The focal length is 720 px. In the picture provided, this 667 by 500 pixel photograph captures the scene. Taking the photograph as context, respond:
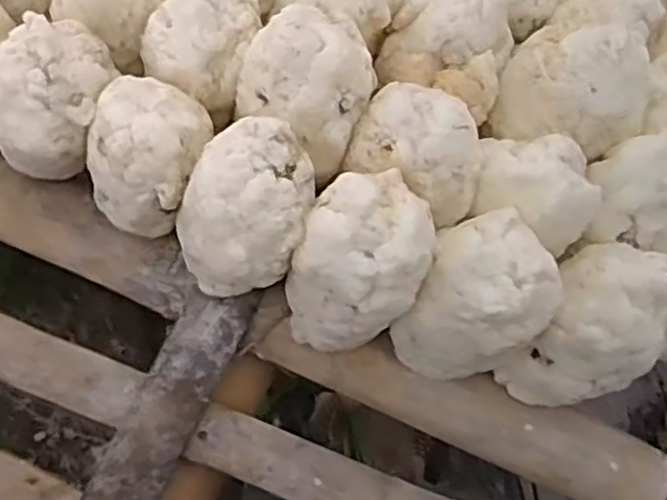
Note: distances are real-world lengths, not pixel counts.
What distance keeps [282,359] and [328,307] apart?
0.061 m

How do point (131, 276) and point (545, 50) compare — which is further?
point (131, 276)

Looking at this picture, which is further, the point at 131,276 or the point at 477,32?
the point at 131,276

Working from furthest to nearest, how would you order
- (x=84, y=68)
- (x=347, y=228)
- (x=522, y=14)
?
(x=522, y=14) > (x=84, y=68) > (x=347, y=228)

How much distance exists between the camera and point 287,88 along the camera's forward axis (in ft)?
1.142

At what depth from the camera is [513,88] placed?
38.1cm

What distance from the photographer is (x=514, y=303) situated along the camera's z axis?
0.328 metres

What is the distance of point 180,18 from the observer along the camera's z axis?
14.52 inches

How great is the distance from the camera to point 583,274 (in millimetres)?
362

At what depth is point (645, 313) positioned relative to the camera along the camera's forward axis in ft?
1.152

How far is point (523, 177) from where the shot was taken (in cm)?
34.9

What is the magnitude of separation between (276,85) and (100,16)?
106mm

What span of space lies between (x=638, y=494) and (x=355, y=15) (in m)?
0.294

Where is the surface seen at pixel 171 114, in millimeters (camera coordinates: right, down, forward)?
(-80, -67, 360)

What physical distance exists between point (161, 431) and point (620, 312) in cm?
24.0

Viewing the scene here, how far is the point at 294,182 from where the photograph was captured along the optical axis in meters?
0.339

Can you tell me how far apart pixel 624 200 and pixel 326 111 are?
0.519ft

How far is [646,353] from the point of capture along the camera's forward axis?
358 mm

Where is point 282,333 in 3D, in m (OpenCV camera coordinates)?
(-0.028, 0.046, 0.401)

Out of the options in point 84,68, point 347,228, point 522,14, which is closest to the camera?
point 347,228

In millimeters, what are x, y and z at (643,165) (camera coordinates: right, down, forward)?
(156, -42, 361)

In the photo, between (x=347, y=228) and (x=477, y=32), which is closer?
(x=347, y=228)

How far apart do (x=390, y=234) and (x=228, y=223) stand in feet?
0.251
